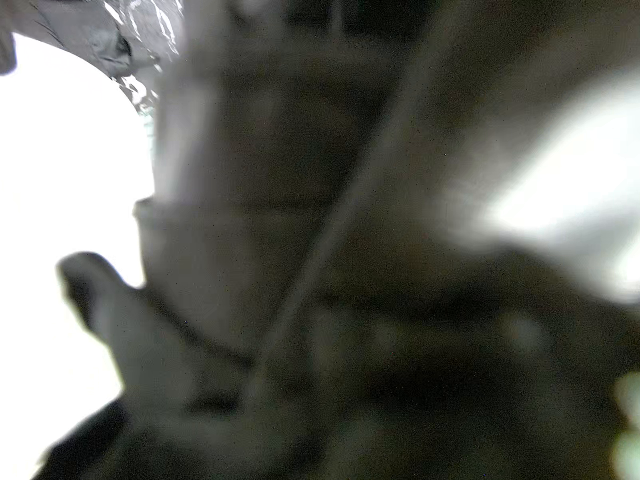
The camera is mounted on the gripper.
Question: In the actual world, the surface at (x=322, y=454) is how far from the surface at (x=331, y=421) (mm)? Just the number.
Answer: 6

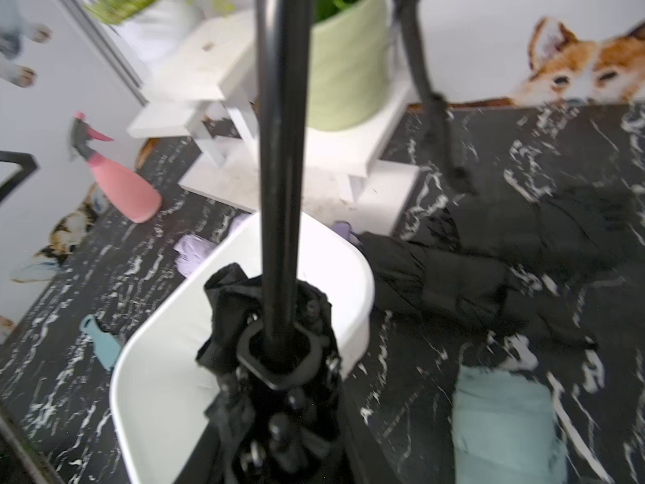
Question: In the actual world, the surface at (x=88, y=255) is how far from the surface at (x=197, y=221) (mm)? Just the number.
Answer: 294

